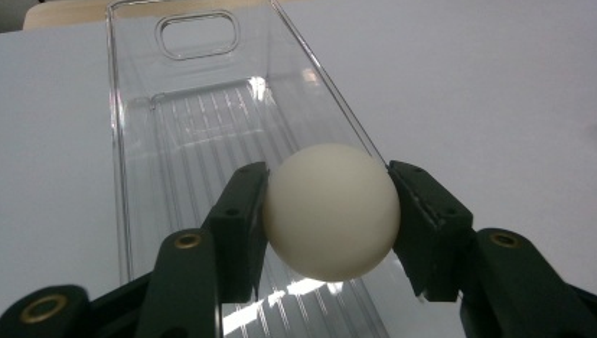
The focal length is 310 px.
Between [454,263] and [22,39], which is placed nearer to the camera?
[454,263]

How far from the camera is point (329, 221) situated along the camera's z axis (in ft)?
0.228

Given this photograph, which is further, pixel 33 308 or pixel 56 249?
pixel 56 249

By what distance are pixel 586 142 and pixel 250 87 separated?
0.895ft

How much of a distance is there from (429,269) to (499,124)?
238mm

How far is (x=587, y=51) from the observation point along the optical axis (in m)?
0.326

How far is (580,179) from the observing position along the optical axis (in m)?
0.225

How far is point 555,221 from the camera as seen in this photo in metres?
0.203

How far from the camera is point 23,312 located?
0.050m

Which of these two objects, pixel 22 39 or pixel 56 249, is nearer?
pixel 56 249

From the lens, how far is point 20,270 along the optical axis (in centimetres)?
16.7

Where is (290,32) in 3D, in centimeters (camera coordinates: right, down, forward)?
(-0.5, -8.1, 18.5)

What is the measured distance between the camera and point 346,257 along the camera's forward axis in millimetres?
71

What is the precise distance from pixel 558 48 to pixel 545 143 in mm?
155

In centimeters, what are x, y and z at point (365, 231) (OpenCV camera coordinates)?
(1.5, 1.4, 7.0)

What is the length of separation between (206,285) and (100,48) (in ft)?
0.987

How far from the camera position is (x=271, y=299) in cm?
16.5

